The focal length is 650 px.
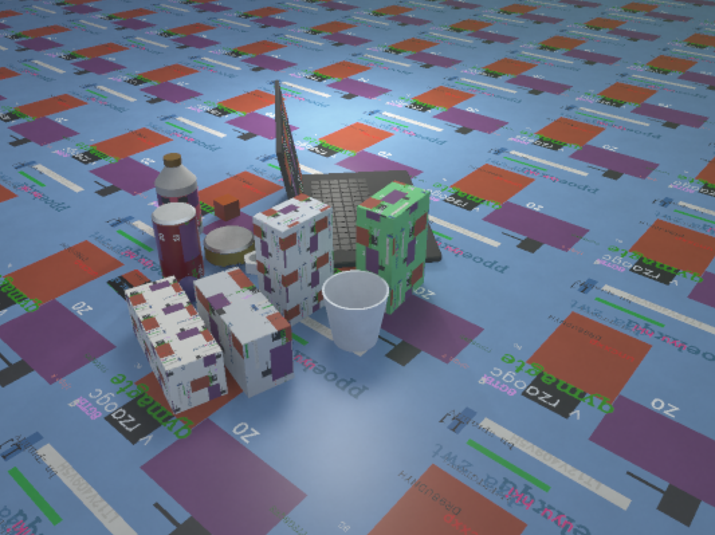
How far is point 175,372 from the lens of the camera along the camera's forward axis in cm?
77.7

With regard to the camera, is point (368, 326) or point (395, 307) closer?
point (368, 326)

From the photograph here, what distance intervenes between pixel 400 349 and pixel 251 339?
22.5cm

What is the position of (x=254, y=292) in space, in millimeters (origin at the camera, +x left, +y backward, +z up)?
(138, -869, -34)

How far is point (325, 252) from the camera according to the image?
942 mm

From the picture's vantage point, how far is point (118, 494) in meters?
0.72

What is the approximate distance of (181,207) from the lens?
0.99 m

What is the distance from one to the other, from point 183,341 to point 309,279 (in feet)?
0.68

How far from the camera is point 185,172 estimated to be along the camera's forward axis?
1.10 meters

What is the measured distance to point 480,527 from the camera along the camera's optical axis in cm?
68.7

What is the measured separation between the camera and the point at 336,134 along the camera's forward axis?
1542 mm

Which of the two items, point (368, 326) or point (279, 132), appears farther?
point (279, 132)

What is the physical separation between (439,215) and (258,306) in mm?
496

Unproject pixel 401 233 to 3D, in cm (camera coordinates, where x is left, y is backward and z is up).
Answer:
(-6.2, -91.7, 4.7)

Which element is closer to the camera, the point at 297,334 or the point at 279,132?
the point at 297,334

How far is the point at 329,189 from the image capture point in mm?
1280

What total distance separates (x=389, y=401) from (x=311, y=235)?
0.25 m
